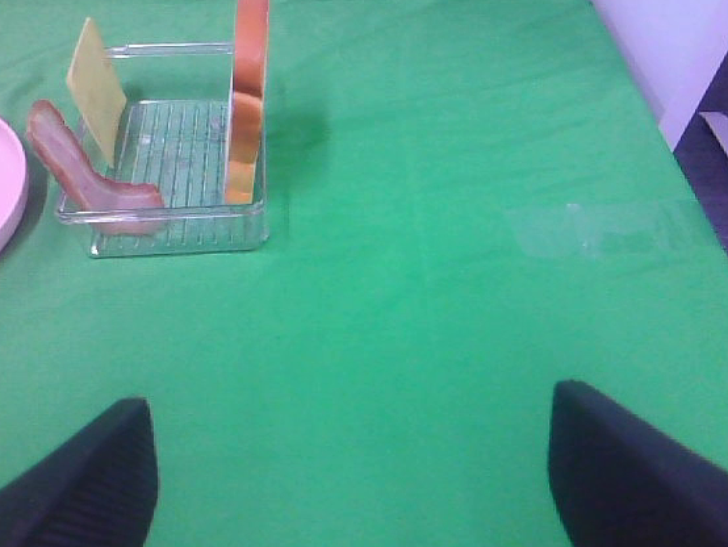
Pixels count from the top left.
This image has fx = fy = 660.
The point at [586, 420] has a depth from the camera of 11 cm.
The point at [591, 116] has a depth from the camera of 56 cm.
The point at [80, 25] has a depth from the camera of 62 cm.
The point at [409, 41] has a depth from the camera of 62 cm.
The point at [160, 213] has a depth from the camera of 42 cm.
The point at [15, 250] has a depth from the camera of 45 cm.
Judging by eye, the point at [386, 26] is 64 cm from the camera.
